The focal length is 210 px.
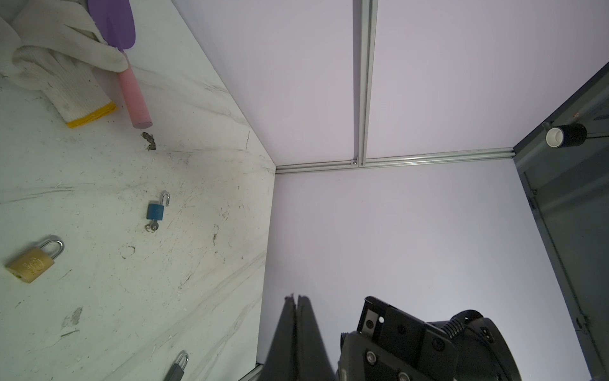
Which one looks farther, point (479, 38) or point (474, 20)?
point (479, 38)

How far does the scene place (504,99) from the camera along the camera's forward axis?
62.6cm

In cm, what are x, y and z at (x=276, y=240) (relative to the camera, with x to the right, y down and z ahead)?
(-12.3, 20.3, 93.1)

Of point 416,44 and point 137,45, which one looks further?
point 416,44

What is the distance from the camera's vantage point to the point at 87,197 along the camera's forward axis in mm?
272

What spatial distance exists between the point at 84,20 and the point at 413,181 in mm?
968

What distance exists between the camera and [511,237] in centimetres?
74.7

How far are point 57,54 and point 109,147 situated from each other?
0.108 m

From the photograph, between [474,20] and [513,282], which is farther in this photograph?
[513,282]

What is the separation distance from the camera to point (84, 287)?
0.265 m

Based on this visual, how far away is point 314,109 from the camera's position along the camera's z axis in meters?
0.696

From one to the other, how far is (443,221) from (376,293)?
1.159ft

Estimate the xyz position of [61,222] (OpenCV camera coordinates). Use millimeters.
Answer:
(-286, 35, 246)

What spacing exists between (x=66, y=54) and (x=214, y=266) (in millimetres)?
429

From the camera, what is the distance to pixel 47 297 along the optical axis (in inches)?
9.13

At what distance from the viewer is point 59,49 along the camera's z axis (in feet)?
0.772

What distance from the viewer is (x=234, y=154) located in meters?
0.631

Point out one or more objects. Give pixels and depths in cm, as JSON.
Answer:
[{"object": "blue padlock", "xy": [155, 211], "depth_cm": 36.0}]
